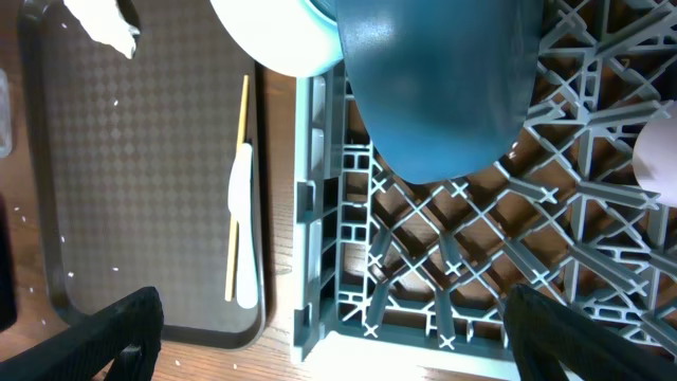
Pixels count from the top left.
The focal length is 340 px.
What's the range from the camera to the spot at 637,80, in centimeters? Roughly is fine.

Somewhere near 26 centimeters.

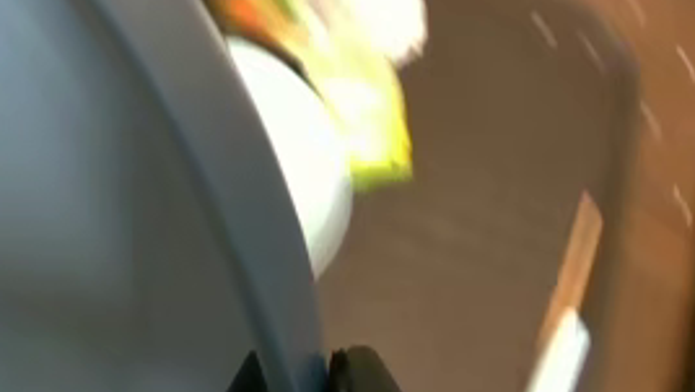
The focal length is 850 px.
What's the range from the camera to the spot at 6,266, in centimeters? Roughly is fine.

Somewhere near 12 centimeters.

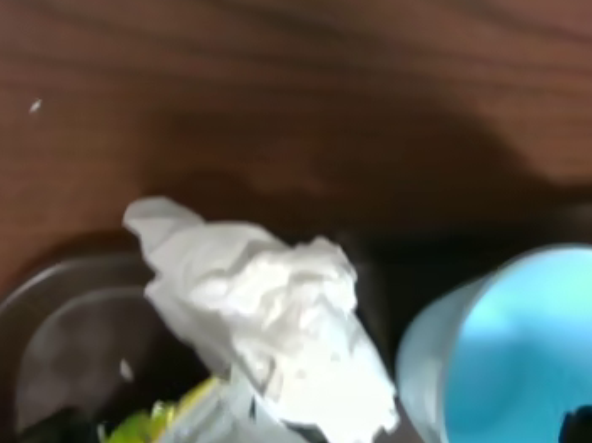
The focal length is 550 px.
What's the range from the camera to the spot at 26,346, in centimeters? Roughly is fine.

Somewhere near 20 centimeters.

